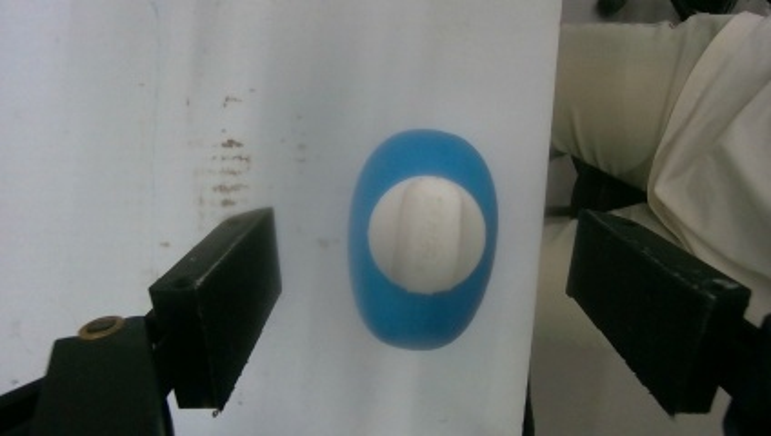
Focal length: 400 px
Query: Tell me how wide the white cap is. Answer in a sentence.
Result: My estimate is 3 cm.
